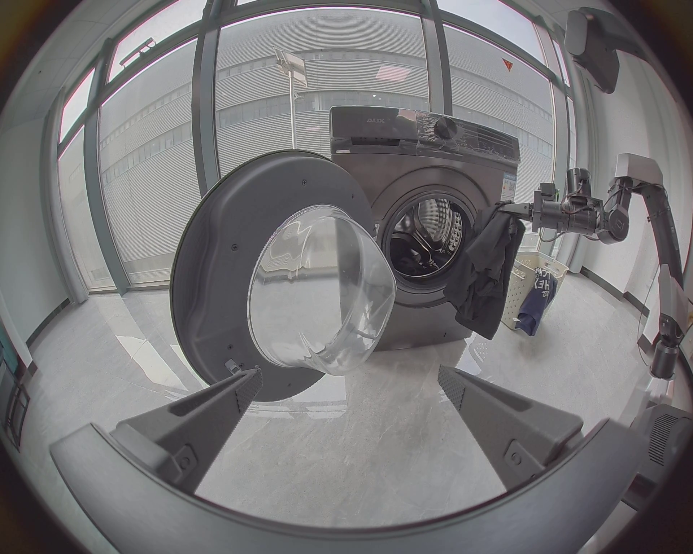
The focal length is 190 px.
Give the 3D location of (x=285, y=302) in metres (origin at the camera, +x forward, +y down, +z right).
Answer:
(0.253, 0.036, -0.084)

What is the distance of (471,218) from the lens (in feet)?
1.636

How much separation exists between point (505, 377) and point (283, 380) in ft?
2.749

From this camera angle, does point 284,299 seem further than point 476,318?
No

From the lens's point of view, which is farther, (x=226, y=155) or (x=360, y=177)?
(x=226, y=155)

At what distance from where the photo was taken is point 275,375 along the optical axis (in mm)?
278

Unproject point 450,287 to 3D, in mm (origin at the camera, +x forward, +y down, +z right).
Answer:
(454, 28, 274)

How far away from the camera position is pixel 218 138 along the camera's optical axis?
93.1 centimetres

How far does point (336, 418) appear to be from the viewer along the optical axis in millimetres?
519

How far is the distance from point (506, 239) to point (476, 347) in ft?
2.055

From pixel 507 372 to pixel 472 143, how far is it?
0.859 meters

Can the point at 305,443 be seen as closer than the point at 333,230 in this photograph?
No

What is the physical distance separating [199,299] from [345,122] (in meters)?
0.465

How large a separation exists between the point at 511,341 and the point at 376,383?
72.3 cm

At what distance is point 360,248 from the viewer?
34.5cm

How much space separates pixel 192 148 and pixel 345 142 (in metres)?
1.147

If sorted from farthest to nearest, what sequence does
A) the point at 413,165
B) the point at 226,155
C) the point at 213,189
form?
the point at 226,155 → the point at 413,165 → the point at 213,189

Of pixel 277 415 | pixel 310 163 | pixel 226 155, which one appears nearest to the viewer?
pixel 310 163

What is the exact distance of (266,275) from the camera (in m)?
0.226

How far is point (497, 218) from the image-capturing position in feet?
1.065

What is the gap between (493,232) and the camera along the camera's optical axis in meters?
0.328

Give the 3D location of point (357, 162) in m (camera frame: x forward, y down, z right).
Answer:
(0.421, -0.283, 0.028)

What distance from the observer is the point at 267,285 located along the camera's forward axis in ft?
0.753
